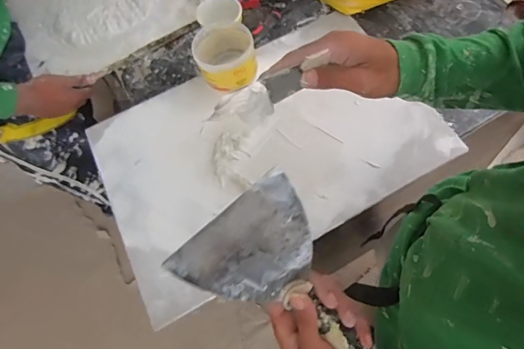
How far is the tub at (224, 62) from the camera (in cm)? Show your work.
Opposite edges: (226, 24), (226, 93)
Real size ≈ 13.6 cm
Apparent size = 93 - 24 = 69 px
Focal length ≈ 410 px
Depth = focal length × real size / apparent size = 410 × 13.6 / 69 = 80.8 cm
